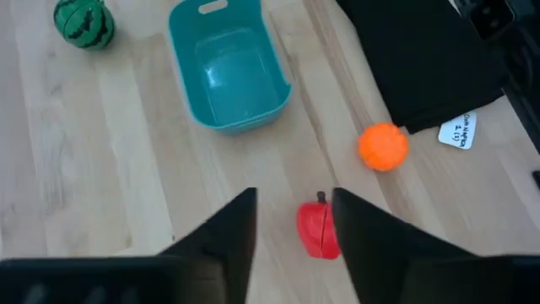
Q1. How would you describe where the green fruit at pixel (83,17) is, relative to the fingers, on all three gripper axes? Use a full sentence.
A1. The move that takes the tool tip to the green fruit at pixel (83,17), in its own frame, is 22.1cm to the left, 9.6cm up and 23.6cm forward.

Q2. Guess how far the red toy fruit at pixel (315,228) is from the lens. Use a full sentence.
A2. Relative to the camera, the red toy fruit at pixel (315,228) sits at a depth of 25.2cm.

Q3. What left/right and up/down correction puts the red toy fruit at pixel (315,228) dead ahead of the jaws? Use a full sentence.
A3. Depth aside, aligning with the red toy fruit at pixel (315,228) needs a move of 3.0cm to the right and 9.4cm down.

